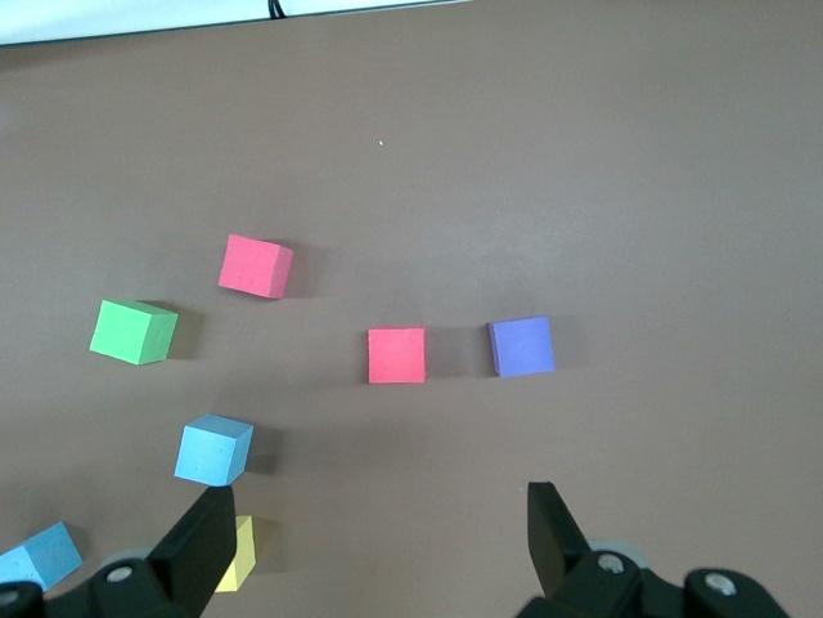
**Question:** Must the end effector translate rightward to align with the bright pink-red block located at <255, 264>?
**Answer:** no

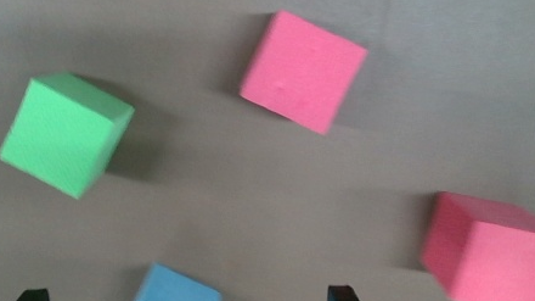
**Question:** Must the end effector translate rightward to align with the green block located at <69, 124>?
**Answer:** no

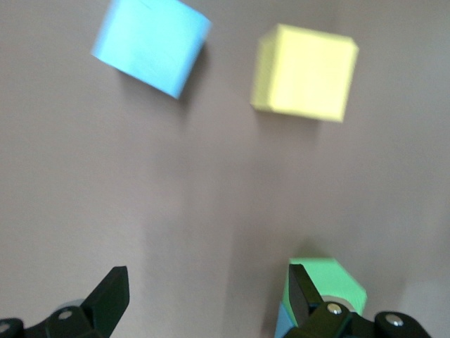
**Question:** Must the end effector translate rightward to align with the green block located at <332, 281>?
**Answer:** yes

